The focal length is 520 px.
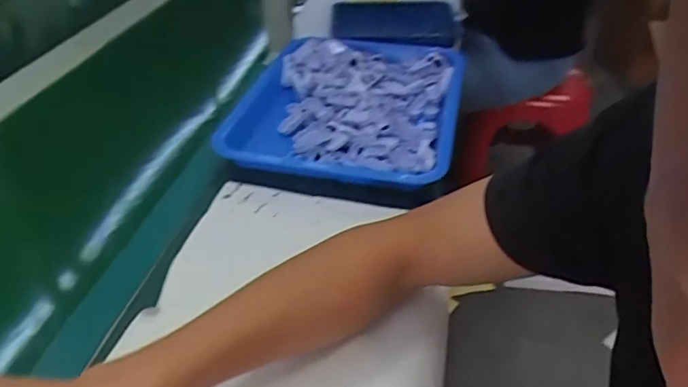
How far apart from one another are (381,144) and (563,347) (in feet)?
2.553

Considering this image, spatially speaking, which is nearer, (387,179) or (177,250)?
(177,250)

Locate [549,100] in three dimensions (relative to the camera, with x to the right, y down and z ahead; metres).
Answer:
(0.516, -0.234, 1.308)

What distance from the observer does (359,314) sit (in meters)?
0.382

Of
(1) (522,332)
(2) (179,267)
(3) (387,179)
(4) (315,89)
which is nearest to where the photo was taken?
(2) (179,267)

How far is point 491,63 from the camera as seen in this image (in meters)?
1.234

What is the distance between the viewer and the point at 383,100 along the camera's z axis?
2.207ft

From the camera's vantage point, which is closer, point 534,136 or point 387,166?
point 387,166

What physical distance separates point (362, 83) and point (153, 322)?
405 millimetres

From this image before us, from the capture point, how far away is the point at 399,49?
781 mm

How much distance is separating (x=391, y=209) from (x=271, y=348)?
0.224m

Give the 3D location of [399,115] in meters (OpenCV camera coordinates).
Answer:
(0.070, -0.098, 0.657)

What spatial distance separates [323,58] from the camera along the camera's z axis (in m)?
0.737

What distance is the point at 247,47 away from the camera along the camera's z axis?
138.2 centimetres

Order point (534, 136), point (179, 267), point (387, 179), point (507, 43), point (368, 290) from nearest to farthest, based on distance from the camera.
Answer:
point (368, 290) < point (179, 267) < point (387, 179) < point (507, 43) < point (534, 136)

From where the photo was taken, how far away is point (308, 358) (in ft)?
1.296

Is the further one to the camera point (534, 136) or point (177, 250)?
point (534, 136)

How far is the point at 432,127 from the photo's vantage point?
0.635 m

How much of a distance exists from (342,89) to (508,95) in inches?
30.82

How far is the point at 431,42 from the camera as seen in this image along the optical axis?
785 millimetres

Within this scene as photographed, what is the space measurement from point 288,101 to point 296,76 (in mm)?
67

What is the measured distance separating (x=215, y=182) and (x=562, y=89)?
3.510ft

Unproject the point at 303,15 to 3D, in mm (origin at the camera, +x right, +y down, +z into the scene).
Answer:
(-98, -430, 1261)
